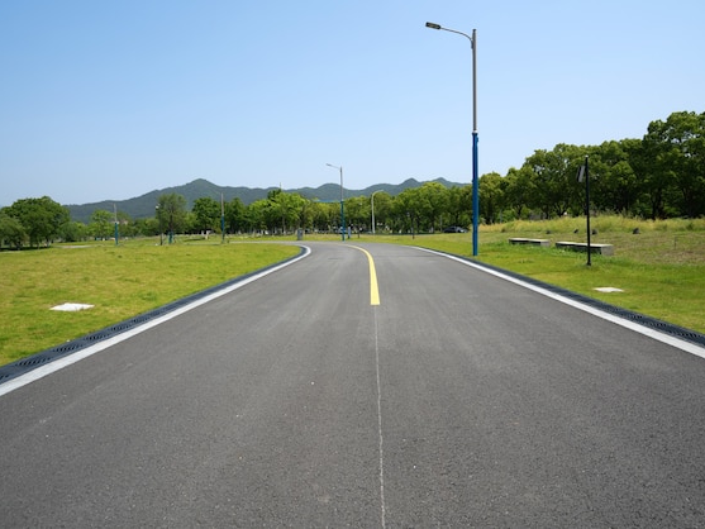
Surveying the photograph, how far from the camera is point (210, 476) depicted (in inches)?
102

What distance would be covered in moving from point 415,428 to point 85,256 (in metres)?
21.3

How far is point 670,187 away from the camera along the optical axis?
50.4m

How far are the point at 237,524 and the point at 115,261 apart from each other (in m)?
17.8

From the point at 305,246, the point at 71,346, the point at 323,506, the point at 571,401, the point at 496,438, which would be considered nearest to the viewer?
the point at 323,506

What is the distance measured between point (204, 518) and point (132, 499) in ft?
1.50

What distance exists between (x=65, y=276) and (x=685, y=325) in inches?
550

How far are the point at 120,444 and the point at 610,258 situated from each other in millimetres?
16243

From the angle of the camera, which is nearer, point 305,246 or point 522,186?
point 305,246

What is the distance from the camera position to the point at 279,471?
2.60 meters

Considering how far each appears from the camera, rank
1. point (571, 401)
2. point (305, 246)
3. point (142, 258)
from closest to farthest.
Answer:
point (571, 401) < point (142, 258) < point (305, 246)

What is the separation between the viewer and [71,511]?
7.56 ft

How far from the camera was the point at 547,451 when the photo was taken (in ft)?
8.88

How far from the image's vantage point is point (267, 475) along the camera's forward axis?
256 centimetres

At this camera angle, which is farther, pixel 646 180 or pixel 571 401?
pixel 646 180

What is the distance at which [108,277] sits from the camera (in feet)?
40.9

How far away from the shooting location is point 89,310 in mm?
8165

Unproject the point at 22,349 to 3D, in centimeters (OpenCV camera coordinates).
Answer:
(-402, 104, 564)

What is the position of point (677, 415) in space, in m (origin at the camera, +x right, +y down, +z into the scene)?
(2.33, 1.08, 3.13)

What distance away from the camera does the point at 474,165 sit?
2047cm

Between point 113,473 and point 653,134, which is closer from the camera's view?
point 113,473

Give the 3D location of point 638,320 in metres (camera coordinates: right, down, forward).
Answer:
(4.10, 0.81, 6.27)

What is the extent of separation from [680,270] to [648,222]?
773 inches
